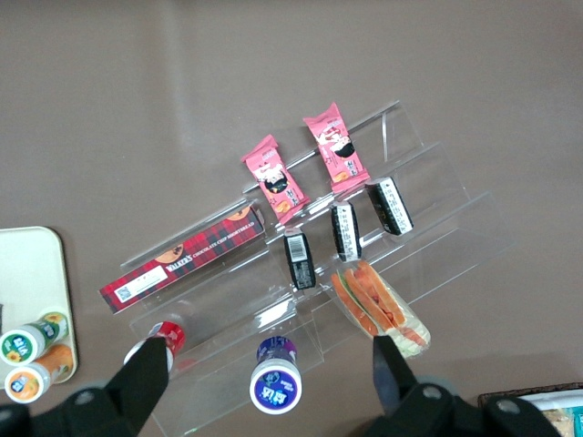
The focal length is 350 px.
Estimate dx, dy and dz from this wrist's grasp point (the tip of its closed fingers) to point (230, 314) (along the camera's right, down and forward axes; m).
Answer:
(-0.099, 0.108, 0.438)

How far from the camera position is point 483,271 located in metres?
0.602

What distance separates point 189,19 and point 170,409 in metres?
0.651

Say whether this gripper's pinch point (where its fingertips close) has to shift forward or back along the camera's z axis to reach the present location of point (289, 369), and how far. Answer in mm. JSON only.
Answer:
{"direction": "forward", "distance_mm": 215}

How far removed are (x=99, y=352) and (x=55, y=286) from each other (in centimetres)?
13.4

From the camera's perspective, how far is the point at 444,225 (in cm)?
59.3

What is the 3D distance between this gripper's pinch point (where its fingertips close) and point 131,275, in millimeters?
383

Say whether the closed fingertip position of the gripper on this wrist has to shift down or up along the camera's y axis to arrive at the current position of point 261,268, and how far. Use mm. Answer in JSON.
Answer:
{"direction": "down", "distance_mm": 29}

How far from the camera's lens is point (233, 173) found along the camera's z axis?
0.575 meters

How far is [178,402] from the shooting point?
0.600 metres

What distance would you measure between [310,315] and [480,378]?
32.7 centimetres

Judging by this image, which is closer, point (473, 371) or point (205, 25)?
point (205, 25)

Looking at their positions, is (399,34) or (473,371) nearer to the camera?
(399,34)

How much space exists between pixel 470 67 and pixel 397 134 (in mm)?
162

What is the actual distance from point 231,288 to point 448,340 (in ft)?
1.272

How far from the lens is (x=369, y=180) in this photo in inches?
20.52

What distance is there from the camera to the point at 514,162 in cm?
58.8

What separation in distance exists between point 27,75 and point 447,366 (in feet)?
2.793

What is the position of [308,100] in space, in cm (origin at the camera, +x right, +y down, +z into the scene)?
(2.1, -19.2, 56.9)

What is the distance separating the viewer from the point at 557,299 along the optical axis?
0.610 metres

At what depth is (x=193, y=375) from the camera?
597 mm

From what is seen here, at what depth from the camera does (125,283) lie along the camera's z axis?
473 mm

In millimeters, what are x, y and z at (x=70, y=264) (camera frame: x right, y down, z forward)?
(-374, 76, 578)

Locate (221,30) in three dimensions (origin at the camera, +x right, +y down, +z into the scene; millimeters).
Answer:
(-118, -301, 557)

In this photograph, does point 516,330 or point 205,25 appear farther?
point 516,330
